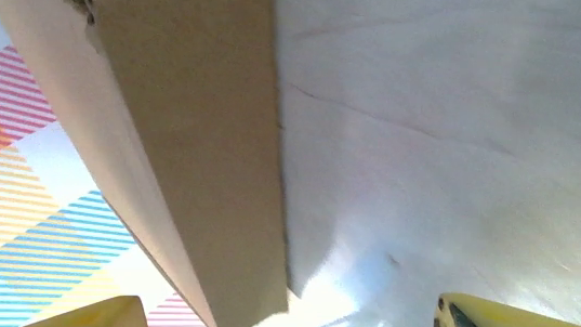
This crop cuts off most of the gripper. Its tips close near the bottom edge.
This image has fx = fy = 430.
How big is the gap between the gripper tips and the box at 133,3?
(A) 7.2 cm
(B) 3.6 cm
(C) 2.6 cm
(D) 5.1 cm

(A) 7.2 cm

